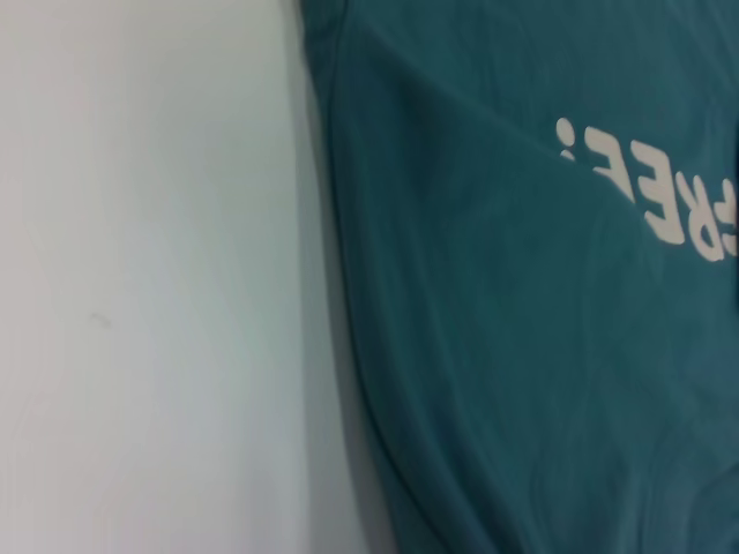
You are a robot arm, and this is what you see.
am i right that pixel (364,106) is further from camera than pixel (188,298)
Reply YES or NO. YES
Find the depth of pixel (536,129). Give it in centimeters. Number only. 30.8
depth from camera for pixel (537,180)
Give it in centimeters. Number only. 26.8
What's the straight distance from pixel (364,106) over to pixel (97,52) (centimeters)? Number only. 8.2
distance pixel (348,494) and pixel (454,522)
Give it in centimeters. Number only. 3.2
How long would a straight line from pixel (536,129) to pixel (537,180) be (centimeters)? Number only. 5.0
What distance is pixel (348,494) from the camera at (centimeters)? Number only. 19.8
